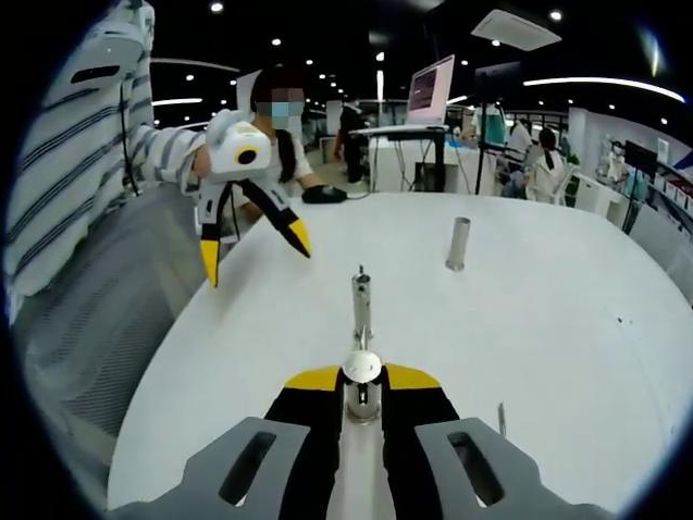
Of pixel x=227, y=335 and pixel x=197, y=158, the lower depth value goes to pixel x=227, y=335.
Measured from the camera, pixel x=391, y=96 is four thousand two hundred sixty-three millimetres away.
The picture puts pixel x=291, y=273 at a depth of two hundred eighty-nine millimetres.
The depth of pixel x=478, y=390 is one hundred thirty-five millimetres.
